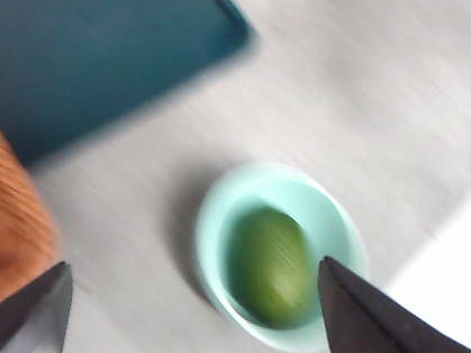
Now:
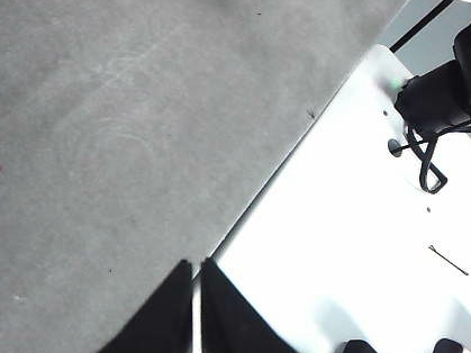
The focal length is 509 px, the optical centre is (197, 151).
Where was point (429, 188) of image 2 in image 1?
out of view
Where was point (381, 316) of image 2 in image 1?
out of view
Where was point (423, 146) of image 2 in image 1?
out of view
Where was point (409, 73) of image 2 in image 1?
out of view
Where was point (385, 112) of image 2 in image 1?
out of view
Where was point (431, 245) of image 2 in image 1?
out of view
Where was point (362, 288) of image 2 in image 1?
out of view
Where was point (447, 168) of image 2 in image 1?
out of view
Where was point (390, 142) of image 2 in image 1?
out of view
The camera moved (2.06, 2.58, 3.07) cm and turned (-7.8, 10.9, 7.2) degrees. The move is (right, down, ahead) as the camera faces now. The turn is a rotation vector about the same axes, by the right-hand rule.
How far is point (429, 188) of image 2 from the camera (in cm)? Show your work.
Match in image 1: out of view, so can't triangulate
Depth by eye: about 51.0 cm
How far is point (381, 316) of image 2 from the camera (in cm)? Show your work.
Match in image 1: out of view, so can't triangulate
Depth by eye: about 43.4 cm
